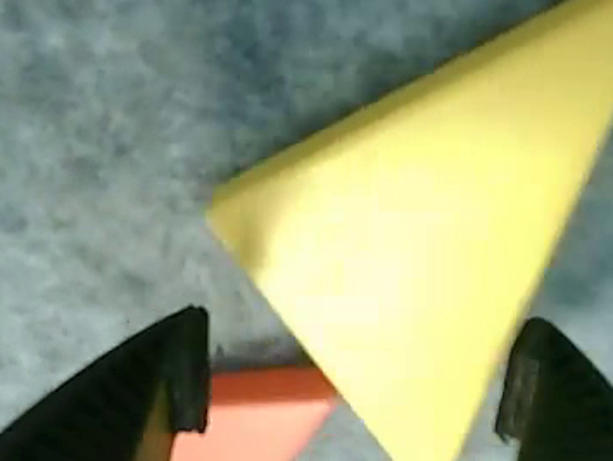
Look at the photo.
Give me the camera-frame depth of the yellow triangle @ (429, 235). 11.0 centimeters.
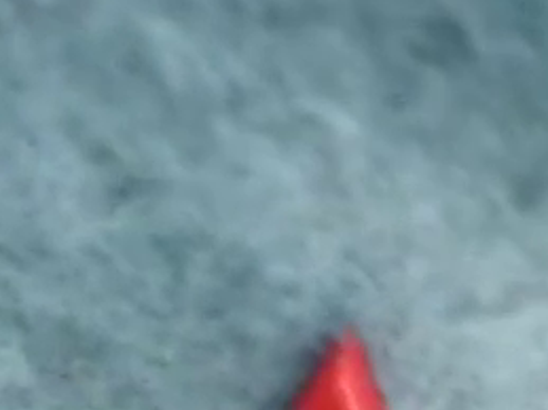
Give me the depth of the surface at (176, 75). 10.0 centimeters.
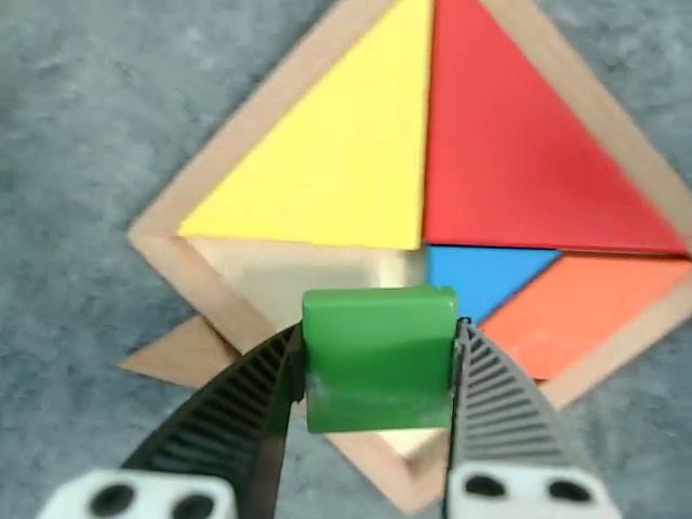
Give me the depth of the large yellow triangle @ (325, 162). 13.1 centimeters.
